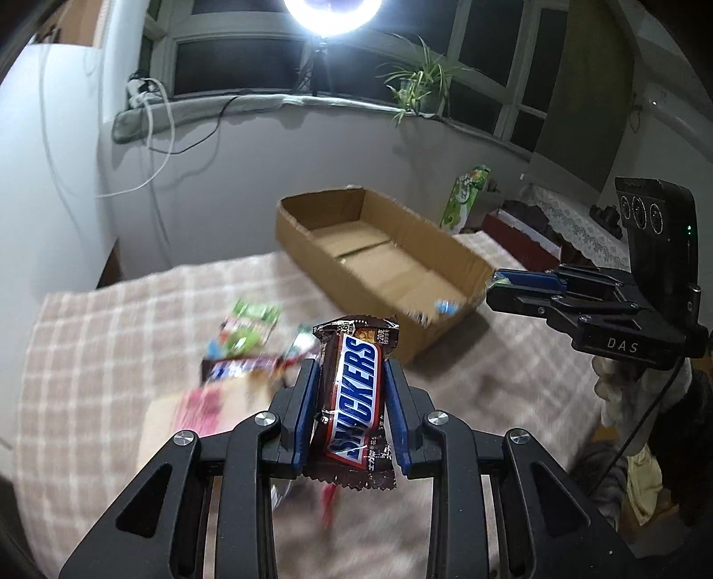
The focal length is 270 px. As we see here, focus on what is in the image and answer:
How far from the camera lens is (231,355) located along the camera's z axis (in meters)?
0.204

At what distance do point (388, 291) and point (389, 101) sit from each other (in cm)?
67.2

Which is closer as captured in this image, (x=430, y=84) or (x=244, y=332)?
(x=244, y=332)

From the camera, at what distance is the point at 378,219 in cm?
41.9

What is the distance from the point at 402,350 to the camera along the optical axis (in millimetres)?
238

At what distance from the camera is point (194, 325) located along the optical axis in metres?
0.239

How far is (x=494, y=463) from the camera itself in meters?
0.060

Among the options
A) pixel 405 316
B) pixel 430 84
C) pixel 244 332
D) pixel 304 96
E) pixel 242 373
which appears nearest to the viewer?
pixel 242 373

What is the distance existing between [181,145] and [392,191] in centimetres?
62.8

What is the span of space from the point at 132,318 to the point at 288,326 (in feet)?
0.582

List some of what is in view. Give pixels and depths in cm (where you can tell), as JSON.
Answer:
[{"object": "green snack bag", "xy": [464, 196], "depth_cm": 87.6}, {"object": "potted plant", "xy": [419, 80], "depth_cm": 55.6}, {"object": "tripod", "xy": [319, 54]}, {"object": "box", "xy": [290, 232], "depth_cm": 30.9}, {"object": "checked cloth", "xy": [112, 334]}]

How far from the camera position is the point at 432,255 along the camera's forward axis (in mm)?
365

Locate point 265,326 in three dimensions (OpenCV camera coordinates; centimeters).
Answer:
(-8.3, 2.9, 25.6)

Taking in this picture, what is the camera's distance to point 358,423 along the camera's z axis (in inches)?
3.55

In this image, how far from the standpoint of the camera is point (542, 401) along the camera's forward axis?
23.1 centimetres

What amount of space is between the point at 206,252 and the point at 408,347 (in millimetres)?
661

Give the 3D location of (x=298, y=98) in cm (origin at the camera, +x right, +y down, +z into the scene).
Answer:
(-12.5, -46.6, 51.4)

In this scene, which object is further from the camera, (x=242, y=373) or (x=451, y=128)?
(x=451, y=128)
